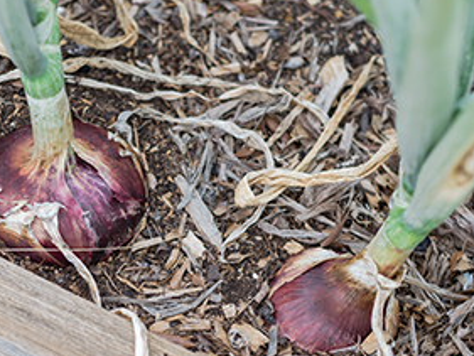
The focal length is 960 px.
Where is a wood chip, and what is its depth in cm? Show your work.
Position in the image: (201, 215)
Opposite edges: (177, 176), (220, 250)
Size in pixels = √((220 − 177)² + (250 − 176)²) = 86 px
True size ≈ 4.7 cm
Distance = focal length × true size ÷ size in pixels = 960 × 4.7 ÷ 86 = 52.5 cm
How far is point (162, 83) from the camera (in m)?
0.58
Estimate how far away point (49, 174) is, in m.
0.48
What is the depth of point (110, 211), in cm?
49.1
